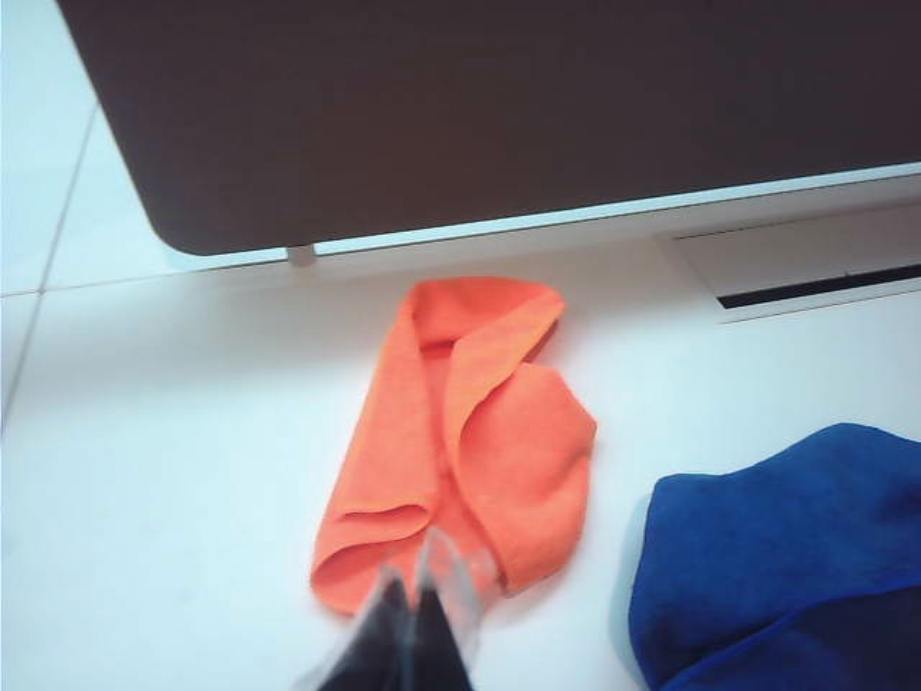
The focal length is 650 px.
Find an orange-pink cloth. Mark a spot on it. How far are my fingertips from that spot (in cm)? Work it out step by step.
Where the fingertips would meet: pixel (408, 609), depth: about 9.5 cm
Orange-pink cloth: pixel (461, 434), depth: about 39.4 cm
Ahead = object depth - fingertip depth = 39.4 - 9.5 = 29.9 cm
Right of the fingertips: about 0.2 cm
Down from the fingertips: about 1.5 cm
Distance = sqrt(ahead^2 + right^2 + down^2) = sqrt(29.9^2 + 0.2^2 + 1.5^2) = 29.9 cm
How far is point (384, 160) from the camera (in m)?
0.49
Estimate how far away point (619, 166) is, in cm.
55.2
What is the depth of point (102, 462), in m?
0.41
